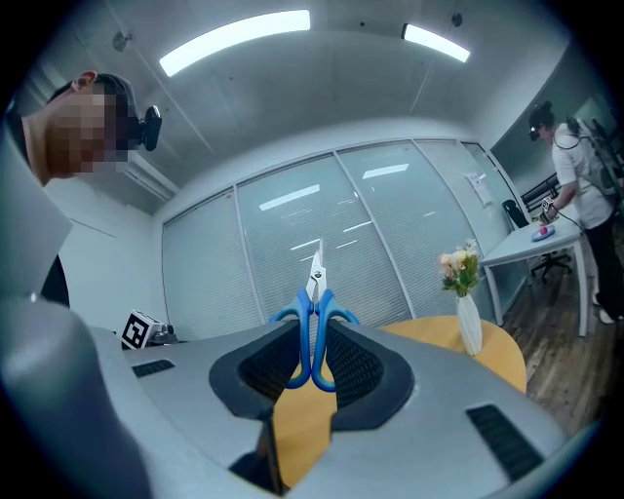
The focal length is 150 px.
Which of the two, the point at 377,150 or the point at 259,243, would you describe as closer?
the point at 259,243

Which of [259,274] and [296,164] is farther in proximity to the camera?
[296,164]

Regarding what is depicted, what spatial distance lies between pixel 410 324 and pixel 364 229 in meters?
0.774

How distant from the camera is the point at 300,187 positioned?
1.317 meters

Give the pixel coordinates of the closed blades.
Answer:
[315, 277]

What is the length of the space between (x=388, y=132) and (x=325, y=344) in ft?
7.603

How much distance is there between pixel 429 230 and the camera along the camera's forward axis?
3.679 feet

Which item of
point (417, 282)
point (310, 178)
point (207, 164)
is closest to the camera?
point (417, 282)

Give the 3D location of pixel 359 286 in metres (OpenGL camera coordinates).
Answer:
(0.355, -0.284, -1.067)

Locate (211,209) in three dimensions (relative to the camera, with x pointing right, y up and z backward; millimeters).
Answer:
(-1054, 413, -1329)

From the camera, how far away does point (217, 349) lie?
57mm

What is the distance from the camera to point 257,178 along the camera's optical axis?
1382mm

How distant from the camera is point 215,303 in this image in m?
1.096

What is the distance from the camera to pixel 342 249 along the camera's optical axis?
1.144 metres

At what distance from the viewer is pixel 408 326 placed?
72.7cm

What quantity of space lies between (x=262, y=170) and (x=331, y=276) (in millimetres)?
1242

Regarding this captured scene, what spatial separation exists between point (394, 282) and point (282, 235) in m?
0.981

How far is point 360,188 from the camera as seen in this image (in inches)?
49.94
